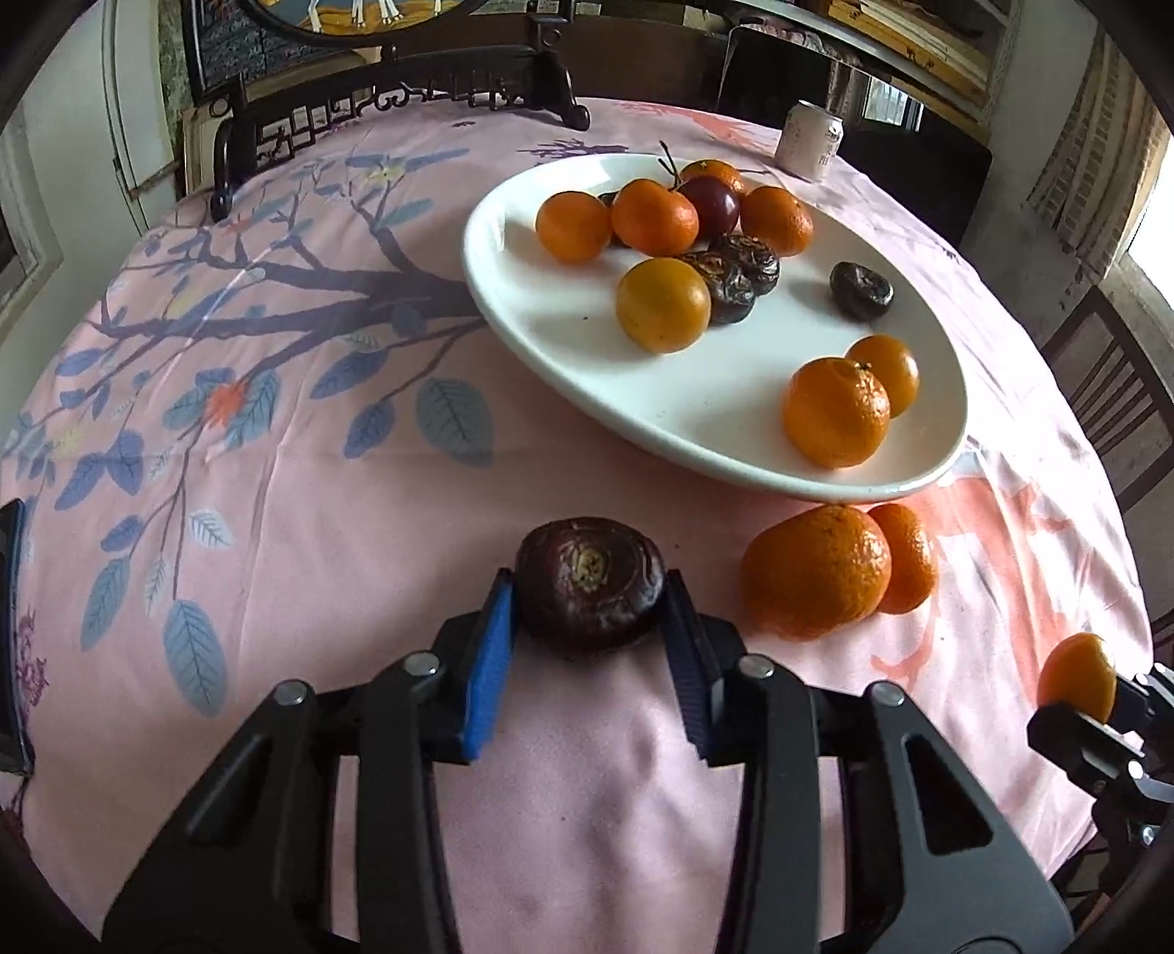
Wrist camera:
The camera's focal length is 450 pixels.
[request] Moving the dark fruit near (588,577) toward the orange near (817,571): is that a move to the left or to the right in this view?
[reply] right
[request] Robot gripper fingers open to 78 millimeters: is the dark fruit near (588,577) too wide to fit between them? (yes/no)
[reply] no
[request] would the dark fruit near (588,577) travel farther from the camera or closer to it on its way to the white plate near (703,405)?
[reply] farther
[request] Does sliding the orange near (817,571) across to the white plate near (703,405) bring it closer to the camera or take it farther from the camera?
[reply] farther
[request] Which vertical direction in the frame gets the white plate near (703,405) over to the orange near (817,571)?
[reply] down
[request] To reach the dark fruit near (588,577) in this image, which way should the white plate near (703,405) go vertically?
[reply] down
